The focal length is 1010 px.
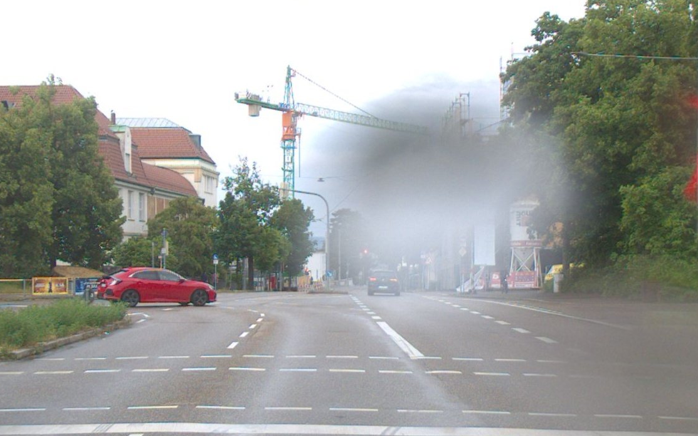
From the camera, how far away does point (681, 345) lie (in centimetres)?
2044

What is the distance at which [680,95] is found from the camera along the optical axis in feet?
147

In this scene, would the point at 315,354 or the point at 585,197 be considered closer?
the point at 315,354

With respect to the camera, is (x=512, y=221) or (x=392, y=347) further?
(x=512, y=221)

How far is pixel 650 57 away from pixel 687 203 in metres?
5.86

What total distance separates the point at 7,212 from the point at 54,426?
4956 centimetres

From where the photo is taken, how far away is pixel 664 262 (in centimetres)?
4063

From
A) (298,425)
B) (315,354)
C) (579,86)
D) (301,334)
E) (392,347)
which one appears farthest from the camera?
(579,86)

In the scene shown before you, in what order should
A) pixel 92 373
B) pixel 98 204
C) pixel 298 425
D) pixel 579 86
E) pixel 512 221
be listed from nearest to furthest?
pixel 298 425
pixel 92 373
pixel 579 86
pixel 98 204
pixel 512 221

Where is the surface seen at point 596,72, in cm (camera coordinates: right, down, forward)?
(1165, -651, 4830)

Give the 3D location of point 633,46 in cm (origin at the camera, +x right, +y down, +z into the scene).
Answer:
(1285, -738, 4634)

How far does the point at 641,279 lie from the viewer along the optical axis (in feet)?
139

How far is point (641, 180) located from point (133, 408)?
37.3 meters

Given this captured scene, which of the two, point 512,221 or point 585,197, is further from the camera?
point 512,221

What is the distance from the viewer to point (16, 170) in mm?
58021

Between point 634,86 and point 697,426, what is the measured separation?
36833 millimetres

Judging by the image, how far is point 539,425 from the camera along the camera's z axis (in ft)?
31.4

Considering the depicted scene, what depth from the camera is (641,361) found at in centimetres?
1681

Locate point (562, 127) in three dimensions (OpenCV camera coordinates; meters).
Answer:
(10.24, -4.12, 49.04)

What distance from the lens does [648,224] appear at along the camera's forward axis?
4246 centimetres

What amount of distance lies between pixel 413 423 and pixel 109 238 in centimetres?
6025

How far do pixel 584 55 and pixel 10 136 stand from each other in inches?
1242

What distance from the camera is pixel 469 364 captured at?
1569 centimetres
